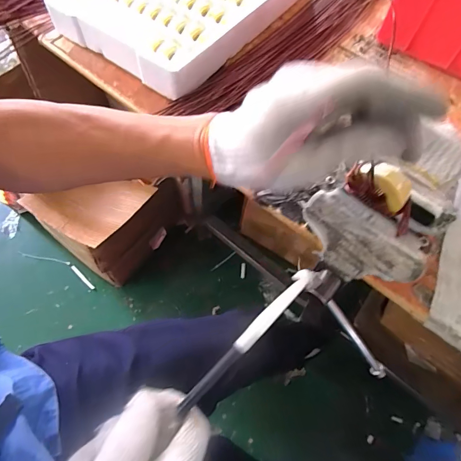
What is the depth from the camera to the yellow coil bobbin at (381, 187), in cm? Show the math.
Opposite edges: (353, 167), (406, 205)
Physical size across the line of sight ≈ 5.6 cm
Size in pixels = √((406 − 353)² + (205 − 167)²) = 65 px
Focal length ≈ 360 px
Depth = focal length × physical size / size in pixels = 360 × 5.6 / 65 = 31.0 cm
